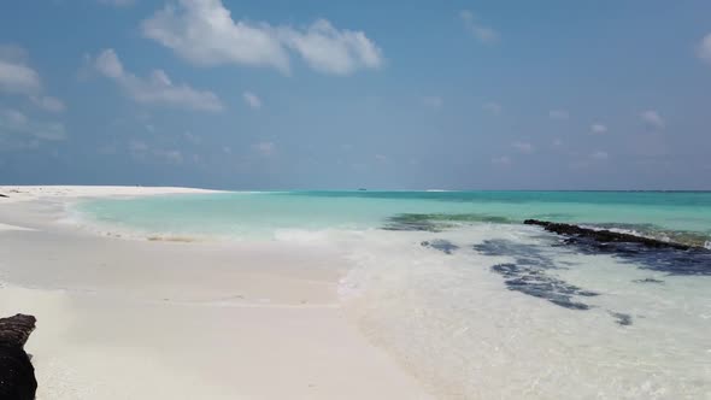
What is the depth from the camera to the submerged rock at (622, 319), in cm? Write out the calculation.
Opposite edges: (610, 314), (632, 317)
True size parallel to the image plane ≈ 34.5 cm
Size in pixels = sqrt((632 - 610)^2 + (317 - 314)^2) = 22 px
Focal length ≈ 440 px
Distance = focal length * true size / size in pixels = 440 * 34.5 / 22 = 690.0 cm
